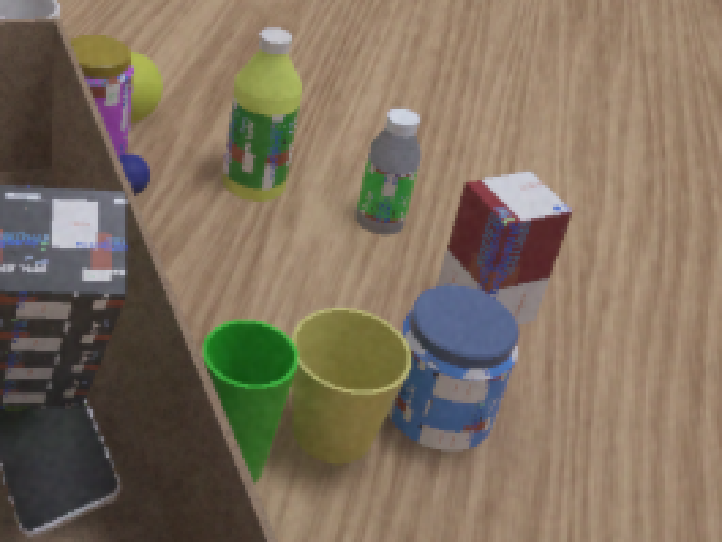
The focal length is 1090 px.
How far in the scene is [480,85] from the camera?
4.497 ft

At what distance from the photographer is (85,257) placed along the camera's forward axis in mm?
528

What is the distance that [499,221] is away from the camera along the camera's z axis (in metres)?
0.92

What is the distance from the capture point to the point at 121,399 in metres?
0.85

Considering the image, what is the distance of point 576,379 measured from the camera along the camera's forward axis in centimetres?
97.8

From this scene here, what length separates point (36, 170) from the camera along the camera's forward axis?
1.06 metres

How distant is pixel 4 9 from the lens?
1127mm

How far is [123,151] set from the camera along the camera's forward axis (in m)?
1.07
